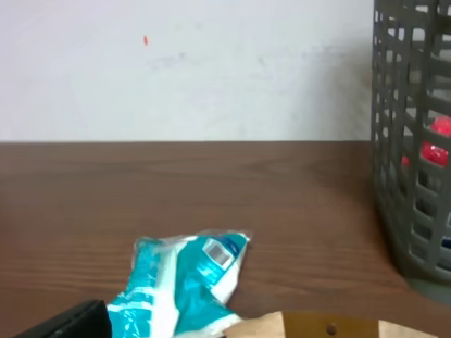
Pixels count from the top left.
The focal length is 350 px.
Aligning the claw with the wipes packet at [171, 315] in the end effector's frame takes 76 millimeters to the left and 118 millimeters down.
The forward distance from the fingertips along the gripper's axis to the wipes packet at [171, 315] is 121 millimeters.
